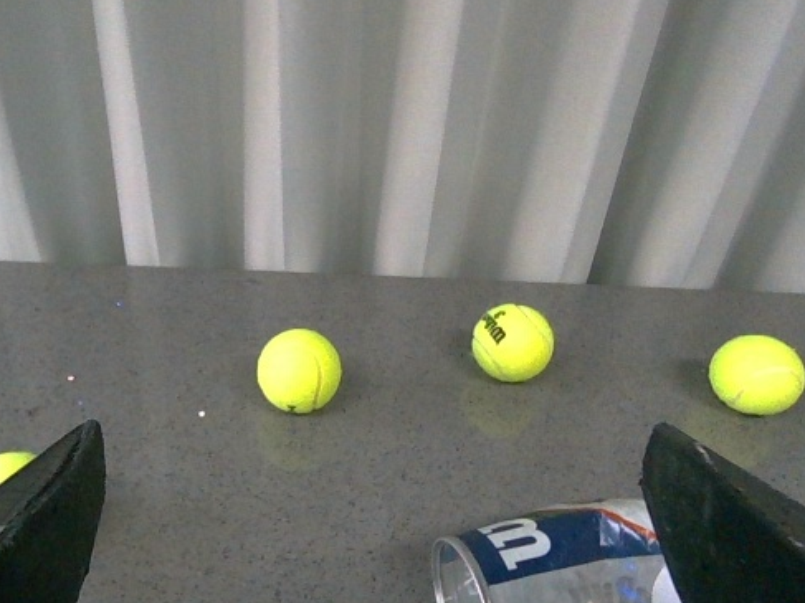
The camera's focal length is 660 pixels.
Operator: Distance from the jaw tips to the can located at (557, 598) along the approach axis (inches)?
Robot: 4.7 inches
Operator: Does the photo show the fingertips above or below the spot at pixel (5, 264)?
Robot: below
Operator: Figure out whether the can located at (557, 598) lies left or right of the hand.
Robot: right
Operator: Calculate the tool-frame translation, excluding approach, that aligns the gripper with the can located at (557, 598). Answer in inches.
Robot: right by 4.2 inches; down by 7.8 inches
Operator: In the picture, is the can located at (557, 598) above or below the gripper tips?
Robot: below
